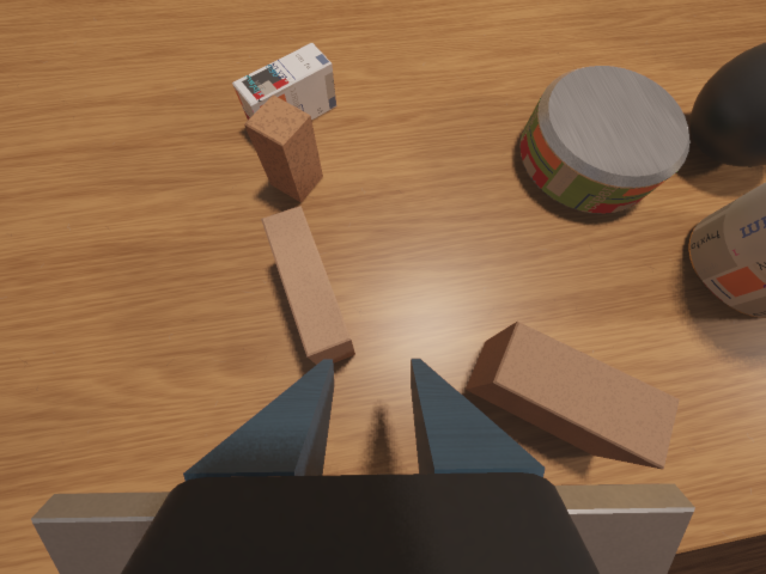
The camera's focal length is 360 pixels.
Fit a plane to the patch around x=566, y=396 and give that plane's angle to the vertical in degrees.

90

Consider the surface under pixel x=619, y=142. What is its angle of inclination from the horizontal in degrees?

0

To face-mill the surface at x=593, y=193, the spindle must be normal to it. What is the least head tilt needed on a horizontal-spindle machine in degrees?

0

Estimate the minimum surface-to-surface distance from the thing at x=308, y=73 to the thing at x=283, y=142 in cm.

1.9

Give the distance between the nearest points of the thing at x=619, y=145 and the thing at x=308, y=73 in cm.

12.2

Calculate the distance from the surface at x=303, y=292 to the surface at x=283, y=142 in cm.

7.3

